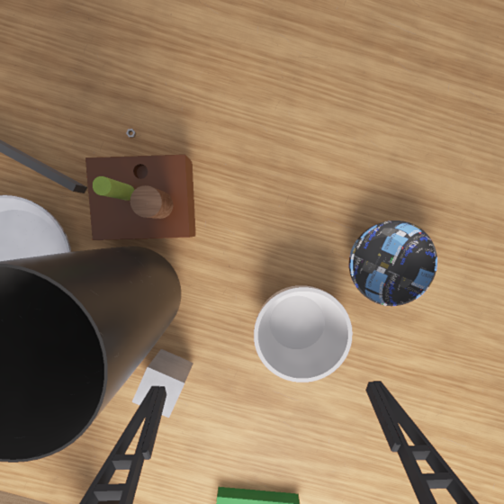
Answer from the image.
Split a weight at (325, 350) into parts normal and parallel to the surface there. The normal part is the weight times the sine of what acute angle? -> 28°
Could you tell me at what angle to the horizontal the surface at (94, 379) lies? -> 89°
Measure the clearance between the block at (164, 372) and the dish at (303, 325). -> 9.6 centimeters
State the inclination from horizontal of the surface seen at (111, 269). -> 89°
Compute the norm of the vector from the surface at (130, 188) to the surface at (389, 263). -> 33.6 centimeters
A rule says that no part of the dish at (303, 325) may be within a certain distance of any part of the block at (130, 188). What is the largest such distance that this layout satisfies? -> 12.1 centimeters
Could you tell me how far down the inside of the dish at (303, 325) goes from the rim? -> 4.4 centimeters
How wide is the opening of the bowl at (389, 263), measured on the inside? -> 10.1 centimeters
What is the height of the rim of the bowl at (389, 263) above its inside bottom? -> 2.7 centimeters
